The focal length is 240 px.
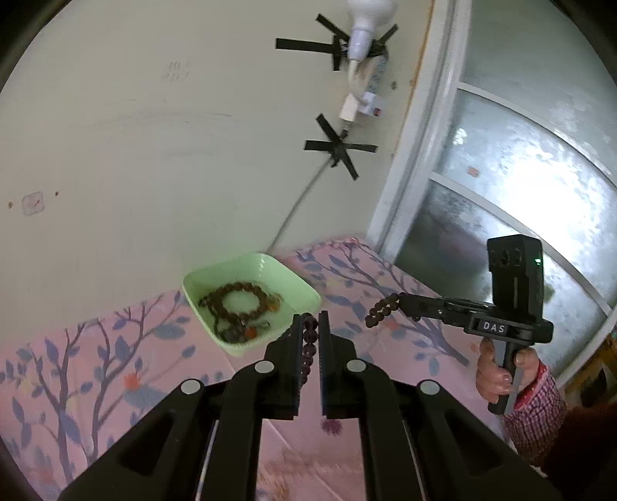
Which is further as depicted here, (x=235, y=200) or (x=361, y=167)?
(x=361, y=167)

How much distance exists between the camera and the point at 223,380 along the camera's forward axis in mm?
263

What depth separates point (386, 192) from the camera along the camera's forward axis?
639 mm

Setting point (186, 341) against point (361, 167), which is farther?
point (361, 167)

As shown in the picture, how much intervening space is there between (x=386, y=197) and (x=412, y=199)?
78 mm

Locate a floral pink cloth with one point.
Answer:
[96, 347]

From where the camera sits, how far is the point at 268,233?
1.428 ft

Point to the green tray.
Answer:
(246, 265)

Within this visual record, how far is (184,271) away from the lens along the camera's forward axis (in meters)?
0.350

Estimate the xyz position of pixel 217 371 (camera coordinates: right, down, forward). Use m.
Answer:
(-0.121, 0.143, 0.272)

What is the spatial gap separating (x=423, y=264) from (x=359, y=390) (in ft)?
2.180

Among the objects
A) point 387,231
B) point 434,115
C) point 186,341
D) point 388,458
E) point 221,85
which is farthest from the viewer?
point 387,231

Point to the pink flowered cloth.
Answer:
(115, 370)

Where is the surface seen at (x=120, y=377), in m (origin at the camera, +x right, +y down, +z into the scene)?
(-0.249, 0.152, 0.211)

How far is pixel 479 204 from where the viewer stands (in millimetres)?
472

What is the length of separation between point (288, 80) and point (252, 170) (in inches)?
6.05

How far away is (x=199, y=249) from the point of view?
349mm

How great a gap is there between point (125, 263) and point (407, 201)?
0.666m

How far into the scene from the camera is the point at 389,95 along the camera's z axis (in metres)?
0.435

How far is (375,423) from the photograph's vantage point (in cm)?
5.3
